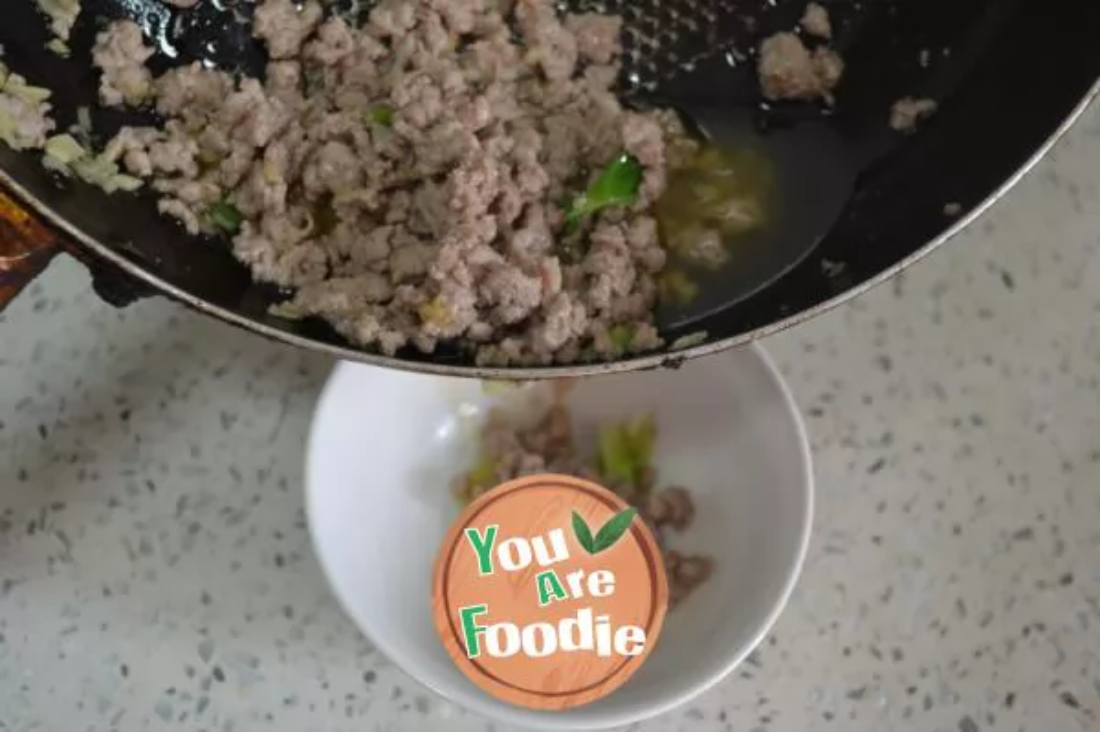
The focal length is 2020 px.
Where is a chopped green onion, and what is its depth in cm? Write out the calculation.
Position in the image: (607, 189)
Endpoints: (565, 222), (640, 164)
Size in the image = sqrt((640 - 565)^2 + (222 - 164)^2) = 95 px
Actual size: about 2.2 cm
Depth = focal length * actual size / size in the image = 2020 * 2.2 / 95 = 46.8 cm
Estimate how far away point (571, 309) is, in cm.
44.6
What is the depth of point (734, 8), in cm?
48.8
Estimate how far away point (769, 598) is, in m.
0.46
